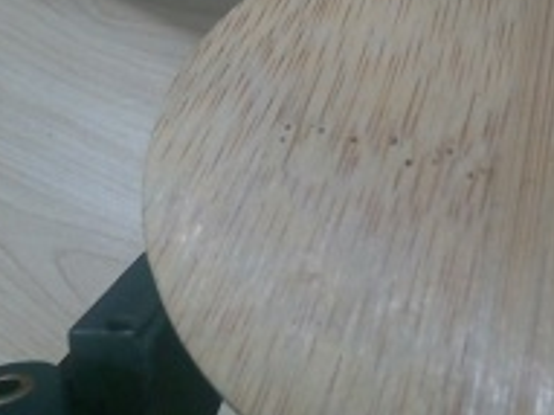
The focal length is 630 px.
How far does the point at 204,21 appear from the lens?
26.1cm

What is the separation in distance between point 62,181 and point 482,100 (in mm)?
192

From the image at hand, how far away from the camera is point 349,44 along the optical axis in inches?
2.88

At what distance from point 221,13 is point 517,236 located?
22.3 cm

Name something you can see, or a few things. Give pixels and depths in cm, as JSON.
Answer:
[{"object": "round bamboo lid", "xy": [488, 195], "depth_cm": 6.1}]

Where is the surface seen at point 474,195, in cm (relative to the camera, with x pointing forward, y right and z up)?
(6.1, 2.0, 0.1)

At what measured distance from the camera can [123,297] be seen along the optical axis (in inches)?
3.18

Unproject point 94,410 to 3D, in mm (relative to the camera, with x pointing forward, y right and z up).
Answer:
(75, -20, -23)

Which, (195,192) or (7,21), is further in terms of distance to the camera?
(7,21)

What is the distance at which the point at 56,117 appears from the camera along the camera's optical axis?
0.812ft

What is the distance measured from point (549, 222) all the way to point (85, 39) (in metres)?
0.239

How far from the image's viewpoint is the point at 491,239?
0.192 feet

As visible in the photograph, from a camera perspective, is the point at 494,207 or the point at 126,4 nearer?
the point at 494,207

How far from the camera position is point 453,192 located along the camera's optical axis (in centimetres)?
6.2

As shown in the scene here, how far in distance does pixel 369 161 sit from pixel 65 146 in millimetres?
195

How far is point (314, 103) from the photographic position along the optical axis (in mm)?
70

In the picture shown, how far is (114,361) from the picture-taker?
0.239 feet

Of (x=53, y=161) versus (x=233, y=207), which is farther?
(x=53, y=161)
